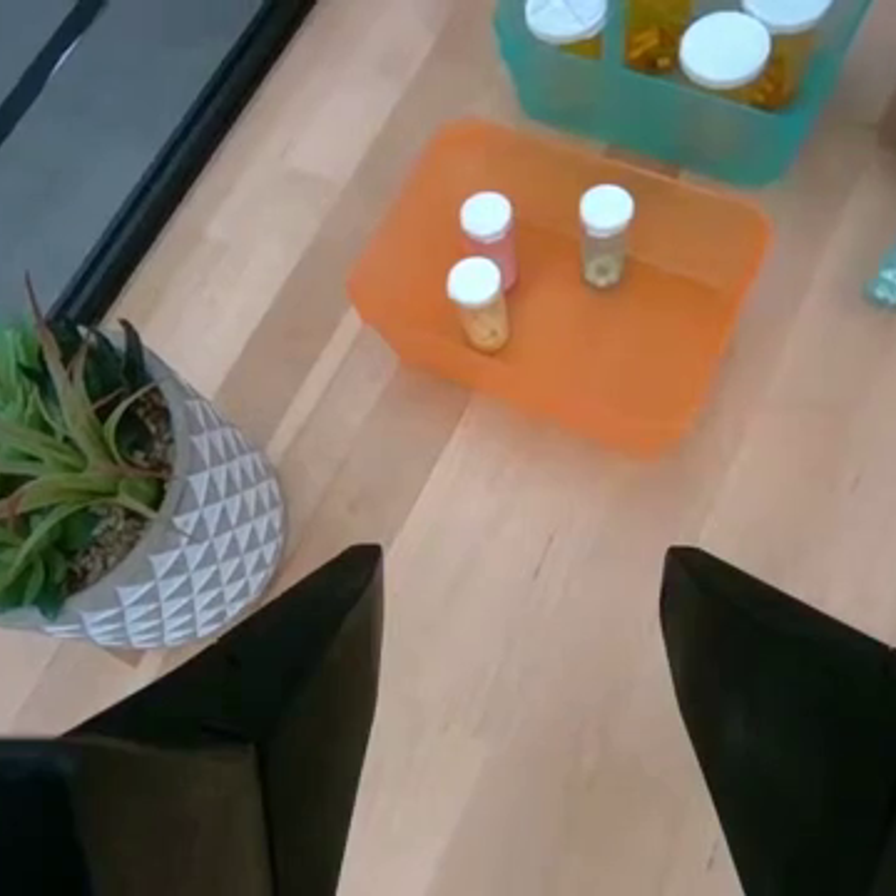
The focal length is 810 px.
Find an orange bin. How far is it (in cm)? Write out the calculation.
Position in the image: (603, 369)
Edges: (392, 207), (724, 342)
Apparent span = √((724 - 392)² + (342 - 207)²) = 358 px
Actual span ≈ 19.4 cm
Depth = focal length · actual span / apparent span = 810 · 19.4 / 358 = 43.9 cm
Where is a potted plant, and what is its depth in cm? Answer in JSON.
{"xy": [68, 476], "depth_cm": 29.7}
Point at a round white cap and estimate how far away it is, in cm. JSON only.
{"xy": [603, 202], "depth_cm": 40.5}
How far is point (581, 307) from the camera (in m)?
0.46
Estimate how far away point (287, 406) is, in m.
0.47
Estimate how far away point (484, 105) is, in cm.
51.8
